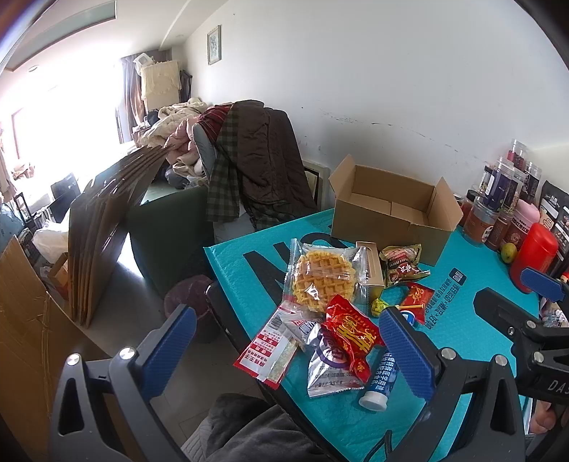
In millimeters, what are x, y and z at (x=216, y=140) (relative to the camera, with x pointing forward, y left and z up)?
(751, 252, 340)

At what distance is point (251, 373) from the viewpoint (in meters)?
0.214

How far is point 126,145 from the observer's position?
2.266 m

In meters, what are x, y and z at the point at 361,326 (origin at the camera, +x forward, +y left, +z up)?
(0.240, -0.094, -0.115)

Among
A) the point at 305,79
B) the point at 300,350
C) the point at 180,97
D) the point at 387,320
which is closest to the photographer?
the point at 387,320

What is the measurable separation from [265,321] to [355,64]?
0.950 m

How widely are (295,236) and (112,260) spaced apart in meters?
1.162

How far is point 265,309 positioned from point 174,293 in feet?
2.638

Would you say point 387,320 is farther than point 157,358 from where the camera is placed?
Yes

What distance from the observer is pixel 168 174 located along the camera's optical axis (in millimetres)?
1403

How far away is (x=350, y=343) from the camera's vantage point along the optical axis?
0.213m

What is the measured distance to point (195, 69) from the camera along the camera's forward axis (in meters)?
1.908

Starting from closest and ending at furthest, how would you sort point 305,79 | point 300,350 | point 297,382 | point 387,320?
point 387,320, point 297,382, point 300,350, point 305,79

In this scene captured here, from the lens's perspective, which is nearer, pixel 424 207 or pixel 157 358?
pixel 157 358

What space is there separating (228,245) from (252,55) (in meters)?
1.404

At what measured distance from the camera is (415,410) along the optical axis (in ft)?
0.538

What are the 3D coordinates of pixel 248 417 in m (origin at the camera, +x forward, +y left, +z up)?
(0.343, 0.079, -0.396)

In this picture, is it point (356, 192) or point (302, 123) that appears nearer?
point (356, 192)

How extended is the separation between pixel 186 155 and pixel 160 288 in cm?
92.2

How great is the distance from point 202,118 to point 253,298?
79.8 cm

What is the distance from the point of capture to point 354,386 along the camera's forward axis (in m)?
0.183

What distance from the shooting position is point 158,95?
2.043 meters

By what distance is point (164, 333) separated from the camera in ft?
0.245
